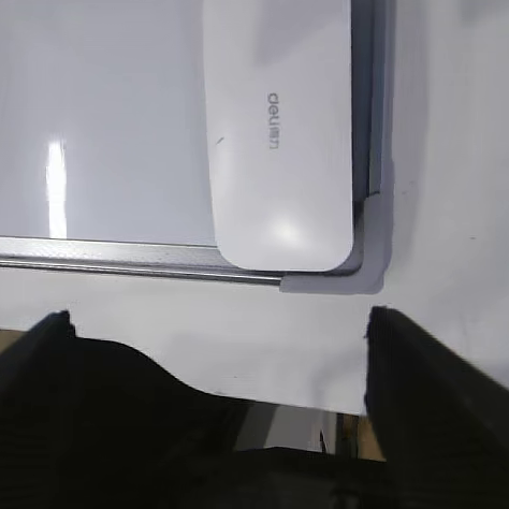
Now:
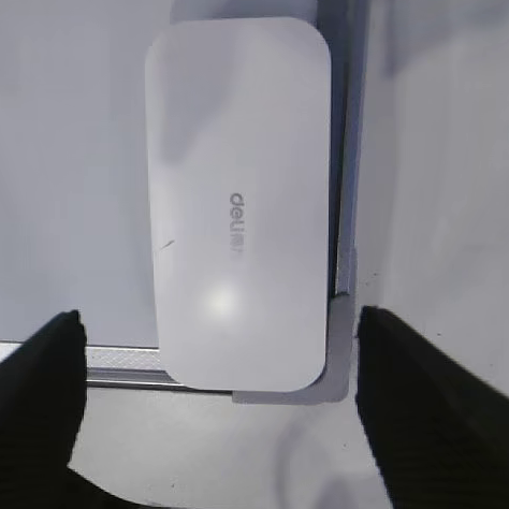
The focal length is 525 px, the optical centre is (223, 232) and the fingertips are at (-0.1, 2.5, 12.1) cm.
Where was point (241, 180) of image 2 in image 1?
[276, 81]
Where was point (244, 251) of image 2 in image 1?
[280, 143]
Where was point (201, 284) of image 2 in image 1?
[246, 174]
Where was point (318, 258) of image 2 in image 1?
[342, 145]
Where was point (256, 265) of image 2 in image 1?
[291, 158]
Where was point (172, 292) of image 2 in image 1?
[223, 182]
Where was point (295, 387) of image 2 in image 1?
[328, 266]
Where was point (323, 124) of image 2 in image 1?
[344, 29]
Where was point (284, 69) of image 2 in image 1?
out of view
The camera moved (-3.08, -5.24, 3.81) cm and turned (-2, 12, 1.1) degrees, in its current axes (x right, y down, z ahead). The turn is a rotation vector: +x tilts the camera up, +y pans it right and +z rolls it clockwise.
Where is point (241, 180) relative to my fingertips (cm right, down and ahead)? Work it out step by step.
In image 1: (276, 81)
Lens distortion: small
With the camera's turn undone = (276, 81) rotated by (2, -12, -1.1) degrees = (162, 61)
Disparity in y = 61 - 180 = -119 px
Pixels from centre = 61 - 232 = -171 px
Depth = (focal length * move down - pixels from centre * move ahead) / disparity = (525 * (-5.24) - (-171) * 3.81) / (-119) = (-2751 - (-651.51)) / (-119) = -2099.49 / (-119) = 17.6 cm
Right of the camera = (x - centre x) * depth / focal length = (241 - 223) * 17.6 / 525 = 0.6 cm
Down from the camera = (y - centre y) * depth / focal length = (180 - 232) * 17.6 / 525 = -1.7 cm
From the fingertips = (right, down, depth) - fingertips = (0.6, -1.7, 17.6) - (-0.1, 2.5, 12.1) = (0.7, -4.2, 5.5) cm
Between the fingers? no
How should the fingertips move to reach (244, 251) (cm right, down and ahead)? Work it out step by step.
In image 1: (280, 143)
Lens distortion: small
With the camera's turn undone = (280, 143) rotated by (2, -12, -1.1) degrees = (168, 124)
Disparity in y = 124 - 251 = -127 px
Pixels from centre = 124 - 232 = -108 px
Depth = (focal length * move down - pixels from centre * move ahead) / disparity = (525 * (-5.24) - (-108) * 3.81) / (-127) = (-2751 - (-411.48)) / (-127) = -2339.52 / (-127) = 18.4 cm
Right of the camera = (x - centre x) * depth / focal length = (244 - 223) * 18.4 / 525 = 0.7 cm
Down from the camera = (y - centre y) * depth / focal length = (251 - 232) * 18.4 / 525 = 0.7 cm
From the fingertips = (right, down, depth) - fingertips = (0.7, 0.7, 18.4) - (-0.1, 2.5, 12.1) = (0.8, -1.8, 6.3) cm
Between the fingers? no
